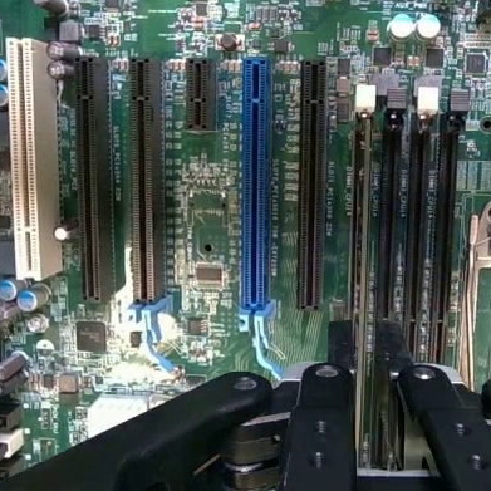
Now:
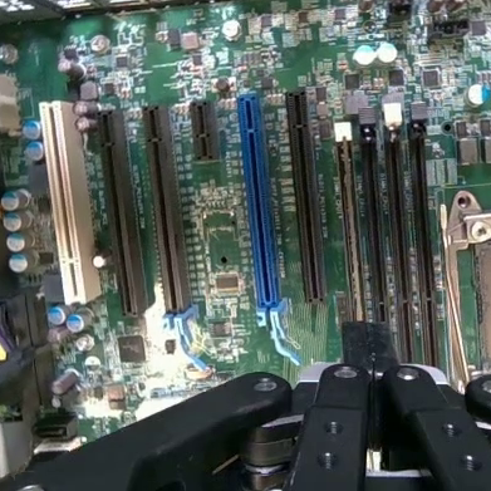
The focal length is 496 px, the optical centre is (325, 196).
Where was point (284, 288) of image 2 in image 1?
[274, 288]
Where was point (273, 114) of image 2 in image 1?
[284, 85]
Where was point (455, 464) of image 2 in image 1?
on the gripper
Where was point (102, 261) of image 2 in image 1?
[65, 234]
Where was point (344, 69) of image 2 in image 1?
[374, 41]
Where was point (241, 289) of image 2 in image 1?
[224, 283]
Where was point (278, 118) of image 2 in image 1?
[289, 90]
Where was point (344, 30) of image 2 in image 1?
out of view
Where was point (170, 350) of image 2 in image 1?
[135, 344]
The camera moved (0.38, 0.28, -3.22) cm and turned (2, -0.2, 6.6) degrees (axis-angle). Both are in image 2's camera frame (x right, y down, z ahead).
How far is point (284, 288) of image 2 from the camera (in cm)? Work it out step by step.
Match in image 1: (274, 288)
Lens distortion: small
With the camera's turn undone = (274, 288) rotated by (-2, 0.2, -6.6) degrees = (287, 311)
Parallax in y = 311 − 288 = 23 px
Pixels from centre = 311 − 196 = 115 px
Depth = (focal length × move down − pixels from centre × move ahead) ÷ parallax = (496 × 0.28 − 115 × (-3.22)) ÷ 23 = (138.88 − (-370.3)) ÷ 23 = 509.18 ÷ 23 = 22.1 cm
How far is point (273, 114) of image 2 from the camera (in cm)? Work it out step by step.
Match in image 1: (284, 85)
Lens distortion: small
With the camera's turn undone = (284, 85) rotated by (-2, 0.2, -6.6) degrees = (275, 108)
Parallax in y = 108 − 114 = -6 px, too small to triangulate
Depth ≈ 21.3 cm
